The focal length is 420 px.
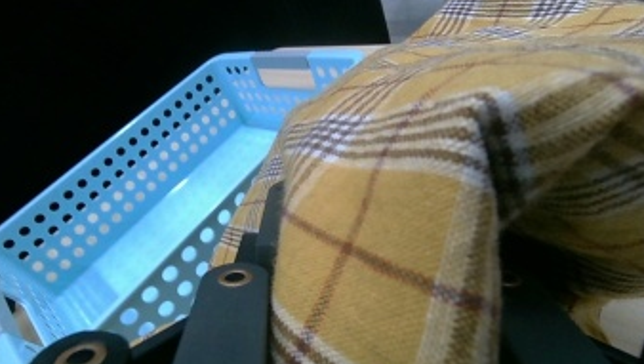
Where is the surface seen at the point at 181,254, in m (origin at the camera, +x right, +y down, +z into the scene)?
(-0.080, 0.041, 0.234)

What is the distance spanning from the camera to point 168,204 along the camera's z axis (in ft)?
1.360

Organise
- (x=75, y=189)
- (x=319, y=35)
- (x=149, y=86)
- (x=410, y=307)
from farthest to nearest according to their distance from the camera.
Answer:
(x=319, y=35) → (x=149, y=86) → (x=75, y=189) → (x=410, y=307)

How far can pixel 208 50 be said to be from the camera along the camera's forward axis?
4.310 ft

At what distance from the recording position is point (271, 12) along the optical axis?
1436 millimetres

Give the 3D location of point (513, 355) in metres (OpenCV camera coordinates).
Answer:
(0.029, 0.026, 0.063)

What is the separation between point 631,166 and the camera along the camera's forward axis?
6.4 centimetres

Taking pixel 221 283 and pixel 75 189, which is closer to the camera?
pixel 221 283

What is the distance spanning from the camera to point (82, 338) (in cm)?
6.4

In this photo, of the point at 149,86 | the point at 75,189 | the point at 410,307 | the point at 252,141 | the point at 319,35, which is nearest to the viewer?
the point at 410,307

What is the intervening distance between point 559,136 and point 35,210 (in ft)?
1.320

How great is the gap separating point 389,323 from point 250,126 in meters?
0.429

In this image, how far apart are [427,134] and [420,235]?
0.051 feet

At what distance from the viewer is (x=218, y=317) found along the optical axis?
67 millimetres

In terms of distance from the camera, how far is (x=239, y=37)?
4.514ft

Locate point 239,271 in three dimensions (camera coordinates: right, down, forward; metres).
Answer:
(-0.016, 0.017, 0.079)

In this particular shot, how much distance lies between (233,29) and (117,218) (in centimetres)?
110.5

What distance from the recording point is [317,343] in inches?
2.47

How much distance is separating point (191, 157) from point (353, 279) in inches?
16.01

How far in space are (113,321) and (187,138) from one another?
10.05 inches

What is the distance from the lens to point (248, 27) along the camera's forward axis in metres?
1.392

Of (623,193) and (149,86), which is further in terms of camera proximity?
(149,86)

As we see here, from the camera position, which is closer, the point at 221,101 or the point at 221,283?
the point at 221,283
